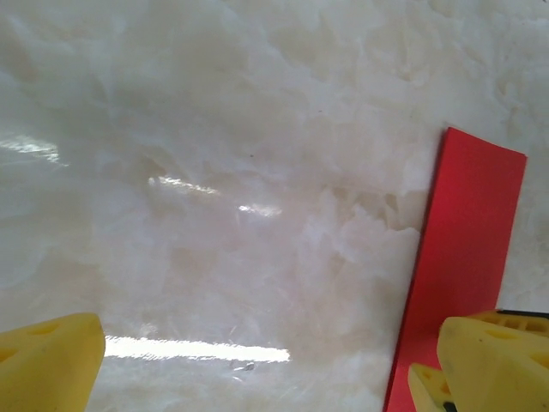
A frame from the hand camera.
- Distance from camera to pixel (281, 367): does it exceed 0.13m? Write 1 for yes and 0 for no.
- 1
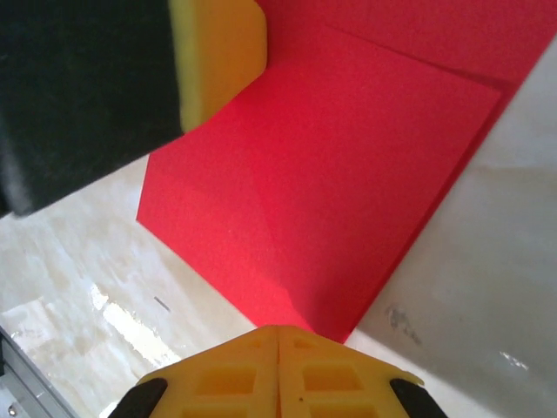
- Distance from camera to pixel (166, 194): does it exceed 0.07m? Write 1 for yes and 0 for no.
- 1
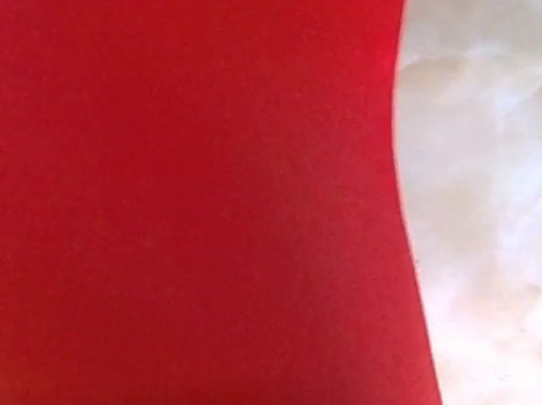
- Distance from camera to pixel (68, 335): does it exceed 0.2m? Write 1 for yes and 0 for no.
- 0
